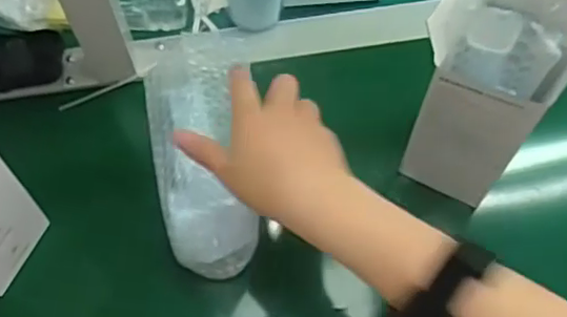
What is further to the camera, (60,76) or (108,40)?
(60,76)

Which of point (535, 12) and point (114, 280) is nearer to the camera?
point (535, 12)

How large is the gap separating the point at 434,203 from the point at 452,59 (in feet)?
0.574

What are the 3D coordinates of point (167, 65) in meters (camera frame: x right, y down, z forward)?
(-0.096, -0.077, 0.522)

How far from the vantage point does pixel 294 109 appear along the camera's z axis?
42.7 centimetres

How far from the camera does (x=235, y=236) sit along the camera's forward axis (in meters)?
0.452

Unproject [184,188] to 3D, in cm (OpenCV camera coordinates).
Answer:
(-7.3, 2.2, 47.0)

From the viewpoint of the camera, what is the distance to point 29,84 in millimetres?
583

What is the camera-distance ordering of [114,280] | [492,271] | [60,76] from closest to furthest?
[492,271]
[114,280]
[60,76]

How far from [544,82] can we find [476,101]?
0.044 meters

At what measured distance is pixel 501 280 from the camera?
311mm

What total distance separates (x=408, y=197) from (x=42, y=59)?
355 millimetres

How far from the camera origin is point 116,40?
1.722 ft

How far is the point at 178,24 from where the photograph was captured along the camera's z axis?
1.981ft

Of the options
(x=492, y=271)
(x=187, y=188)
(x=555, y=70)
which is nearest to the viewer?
(x=492, y=271)

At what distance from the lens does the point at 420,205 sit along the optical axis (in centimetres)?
55.4

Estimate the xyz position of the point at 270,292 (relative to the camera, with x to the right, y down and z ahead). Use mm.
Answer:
(-11, 113, 537)

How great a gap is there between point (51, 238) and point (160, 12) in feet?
0.771

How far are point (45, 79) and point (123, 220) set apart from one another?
6.52 inches

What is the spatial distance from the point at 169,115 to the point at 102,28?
8.8cm

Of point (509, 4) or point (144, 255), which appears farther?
point (144, 255)

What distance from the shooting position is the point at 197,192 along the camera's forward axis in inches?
18.12

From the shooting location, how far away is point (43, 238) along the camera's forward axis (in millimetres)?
520
